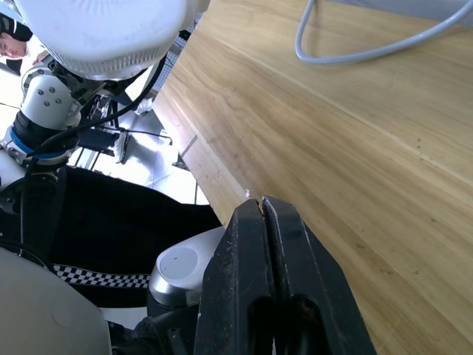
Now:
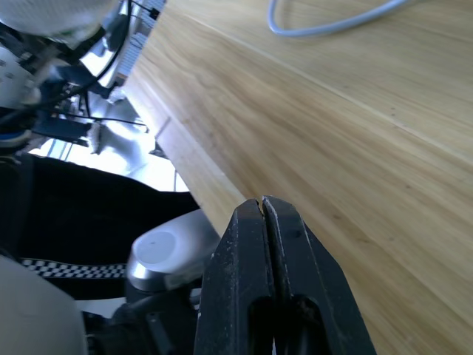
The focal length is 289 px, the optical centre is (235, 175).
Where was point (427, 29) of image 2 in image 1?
[456, 63]
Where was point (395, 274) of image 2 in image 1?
[420, 309]
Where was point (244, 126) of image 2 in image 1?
[269, 149]
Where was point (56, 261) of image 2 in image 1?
[82, 268]
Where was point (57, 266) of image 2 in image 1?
[82, 273]
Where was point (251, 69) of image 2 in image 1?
[277, 93]
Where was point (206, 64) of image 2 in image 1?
[233, 86]
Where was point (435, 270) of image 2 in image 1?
[463, 309]
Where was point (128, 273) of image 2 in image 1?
[151, 286]
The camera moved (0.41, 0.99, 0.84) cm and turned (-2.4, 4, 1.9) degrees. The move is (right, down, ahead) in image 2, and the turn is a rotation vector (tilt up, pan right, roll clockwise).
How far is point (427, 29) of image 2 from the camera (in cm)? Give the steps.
Match in image 1: (456, 63)
Lens distortion: small
With the camera's turn undone = (456, 63) rotated by (2.4, -4, -1.9) degrees = (425, 48)
Disparity in y = 48 - 29 = 19 px
Pixels from centre = 48 - 175 = -127 px
Depth = (focal length × move down - pixels from centre × move ahead) / disparity = (289 × 0.99 - (-127) × 0.84) / 19 = (286.11 - (-106.68)) / 19 = 392.79 / 19 = 20.7 cm
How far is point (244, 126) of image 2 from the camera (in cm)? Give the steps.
Match in image 1: (269, 149)
Lens distortion: small
With the camera's turn undone = (269, 149) rotated by (2.4, -4, -1.9) degrees = (248, 136)
Disparity in y = 136 - 126 = 10 px
Pixels from centre = 136 - 175 = -39 px
Depth = (focal length × move down - pixels from centre × move ahead) / disparity = (289 × 0.99 - (-39) × 0.84) / 10 = (286.11 - (-32.76)) / 10 = 318.87 / 10 = 31.9 cm
